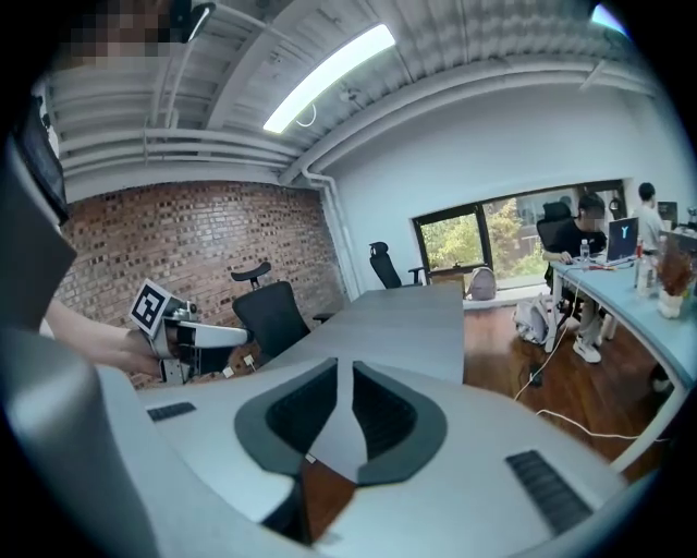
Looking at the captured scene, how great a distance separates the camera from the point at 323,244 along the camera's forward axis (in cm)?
267.8

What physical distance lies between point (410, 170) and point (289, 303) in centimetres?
219.0

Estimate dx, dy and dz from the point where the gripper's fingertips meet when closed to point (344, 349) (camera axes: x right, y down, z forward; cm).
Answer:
(-1.3, 26.4, 60.0)

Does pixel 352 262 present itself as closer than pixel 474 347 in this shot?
No

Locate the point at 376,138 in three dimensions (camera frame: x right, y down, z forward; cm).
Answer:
(39.2, -202.9, 193.9)

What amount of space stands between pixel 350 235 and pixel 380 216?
59.7cm

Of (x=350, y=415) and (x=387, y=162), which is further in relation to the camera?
(x=387, y=162)

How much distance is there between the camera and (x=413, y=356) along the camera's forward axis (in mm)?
536

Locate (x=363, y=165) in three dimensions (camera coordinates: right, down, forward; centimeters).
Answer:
(21.1, -171.1, 217.5)

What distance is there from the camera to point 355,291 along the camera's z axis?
8.552 feet

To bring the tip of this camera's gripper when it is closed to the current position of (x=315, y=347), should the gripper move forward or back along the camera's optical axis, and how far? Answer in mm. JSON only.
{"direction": "forward", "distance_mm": 679}

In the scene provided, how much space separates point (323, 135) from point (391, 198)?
1.45m

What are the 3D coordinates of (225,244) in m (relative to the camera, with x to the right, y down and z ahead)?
(-1.296, -0.362, 1.475)

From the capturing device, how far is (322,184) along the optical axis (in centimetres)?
229.4

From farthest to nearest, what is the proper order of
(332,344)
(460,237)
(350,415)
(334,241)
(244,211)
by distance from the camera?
(334,241) → (460,237) → (244,211) → (332,344) → (350,415)

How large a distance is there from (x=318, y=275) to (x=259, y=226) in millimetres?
1095

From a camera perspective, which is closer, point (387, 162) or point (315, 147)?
point (315, 147)

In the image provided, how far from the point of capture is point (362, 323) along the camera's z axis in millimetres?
918

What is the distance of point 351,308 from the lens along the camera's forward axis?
46.49 inches

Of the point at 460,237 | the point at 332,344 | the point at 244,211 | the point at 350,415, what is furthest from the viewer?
the point at 460,237

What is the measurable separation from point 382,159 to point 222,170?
208.2cm

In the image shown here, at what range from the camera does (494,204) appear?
1.59m

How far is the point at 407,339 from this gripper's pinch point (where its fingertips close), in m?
0.63

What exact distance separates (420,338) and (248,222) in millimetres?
2035

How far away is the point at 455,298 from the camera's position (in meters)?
0.85

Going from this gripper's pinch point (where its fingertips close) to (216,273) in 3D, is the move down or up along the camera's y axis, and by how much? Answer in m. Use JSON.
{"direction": "up", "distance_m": 0.113}

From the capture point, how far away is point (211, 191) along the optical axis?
1.35 m
